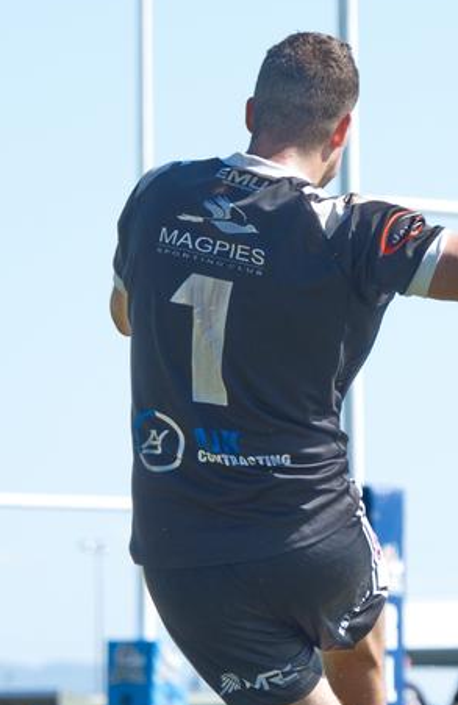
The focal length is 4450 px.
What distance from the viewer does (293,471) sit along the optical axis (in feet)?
35.2

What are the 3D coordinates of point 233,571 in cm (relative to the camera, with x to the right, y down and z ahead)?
(1, 52, 1062)

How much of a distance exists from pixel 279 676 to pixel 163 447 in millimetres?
634

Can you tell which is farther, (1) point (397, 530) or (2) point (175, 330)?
(1) point (397, 530)

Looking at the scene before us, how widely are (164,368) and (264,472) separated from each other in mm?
372

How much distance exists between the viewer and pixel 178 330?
10.7m

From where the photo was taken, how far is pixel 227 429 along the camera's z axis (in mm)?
10678

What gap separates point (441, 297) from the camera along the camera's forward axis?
34.0 ft

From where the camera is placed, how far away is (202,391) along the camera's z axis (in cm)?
1070

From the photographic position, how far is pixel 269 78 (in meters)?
11.2

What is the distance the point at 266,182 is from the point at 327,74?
494 millimetres

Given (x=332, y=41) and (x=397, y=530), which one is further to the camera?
(x=397, y=530)

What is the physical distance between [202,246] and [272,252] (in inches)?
9.9

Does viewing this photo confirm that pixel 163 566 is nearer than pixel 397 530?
Yes

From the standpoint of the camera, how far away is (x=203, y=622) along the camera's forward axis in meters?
10.8

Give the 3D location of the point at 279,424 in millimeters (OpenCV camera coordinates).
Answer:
(120, 173, 10678)

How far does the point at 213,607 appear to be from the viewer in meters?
10.7

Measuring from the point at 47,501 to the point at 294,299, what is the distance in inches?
1529

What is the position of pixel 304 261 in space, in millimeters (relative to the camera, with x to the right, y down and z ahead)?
(177, -214, 10490)

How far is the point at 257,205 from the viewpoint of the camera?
35.0ft

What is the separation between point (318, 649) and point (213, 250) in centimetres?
109
